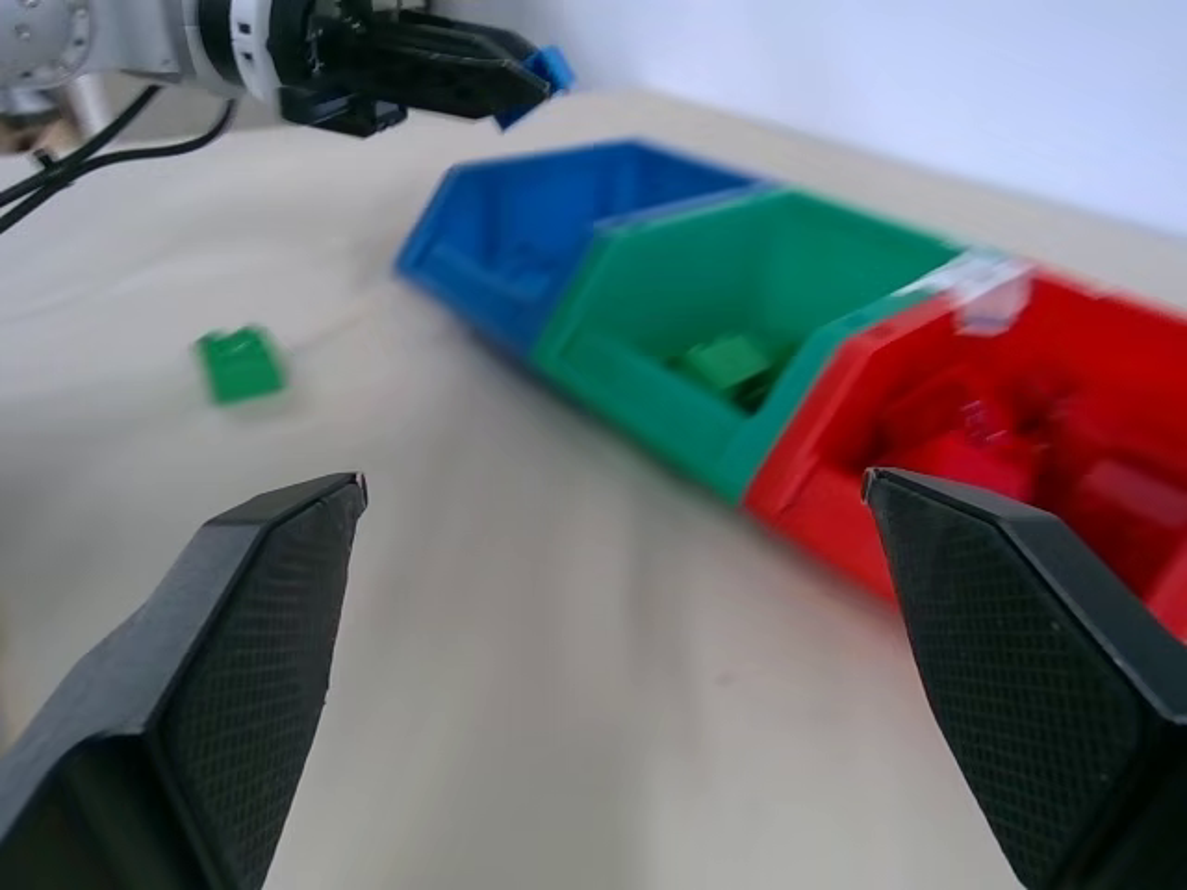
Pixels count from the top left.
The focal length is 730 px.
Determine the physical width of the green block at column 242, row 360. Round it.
3 cm
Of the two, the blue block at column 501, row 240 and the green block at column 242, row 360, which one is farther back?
The blue block
